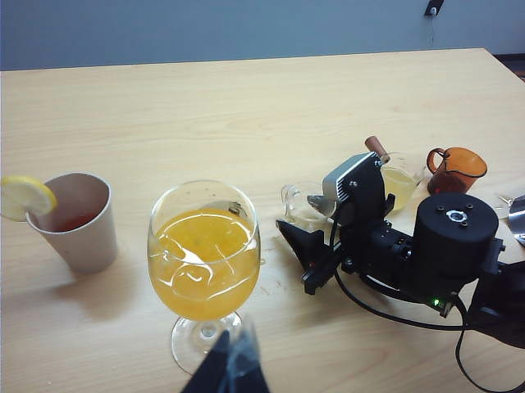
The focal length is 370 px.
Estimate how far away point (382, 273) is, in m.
0.377
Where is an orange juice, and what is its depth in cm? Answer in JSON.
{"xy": [205, 263], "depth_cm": 22.9}
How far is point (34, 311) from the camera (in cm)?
37.5
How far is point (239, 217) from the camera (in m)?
0.266
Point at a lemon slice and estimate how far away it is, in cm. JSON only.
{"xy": [25, 198], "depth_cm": 33.8}
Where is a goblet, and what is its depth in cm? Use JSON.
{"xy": [205, 245], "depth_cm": 25.1}
